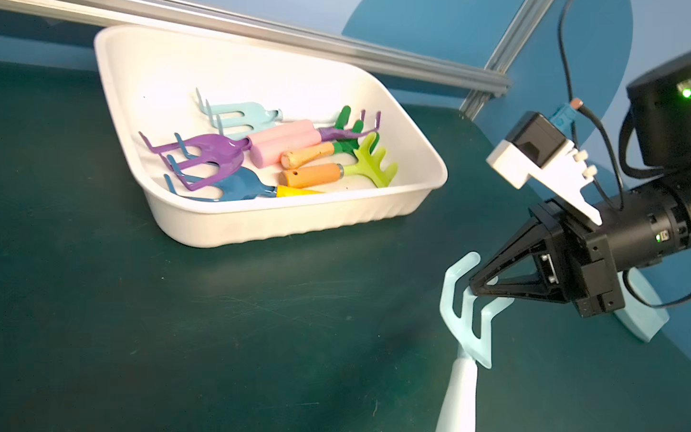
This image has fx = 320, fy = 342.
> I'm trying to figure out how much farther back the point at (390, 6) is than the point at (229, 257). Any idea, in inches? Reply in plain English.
Taking the point at (229, 257) as the reference, the point at (390, 6) is farther away by 9.6 inches.
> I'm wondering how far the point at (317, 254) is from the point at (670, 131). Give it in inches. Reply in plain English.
The point at (670, 131) and the point at (317, 254) sit about 11.4 inches from each other.
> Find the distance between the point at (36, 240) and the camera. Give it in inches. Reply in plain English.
The point at (36, 240) appears at a camera distance of 10.0 inches.
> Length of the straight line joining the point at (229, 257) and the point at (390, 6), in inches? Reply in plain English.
The distance separating the point at (229, 257) and the point at (390, 6) is roughly 18.0 inches.
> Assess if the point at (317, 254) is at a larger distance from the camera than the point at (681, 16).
Nope
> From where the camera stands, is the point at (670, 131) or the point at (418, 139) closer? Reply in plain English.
Comparing the point at (670, 131) with the point at (418, 139), the nearer to the camera is the point at (670, 131).
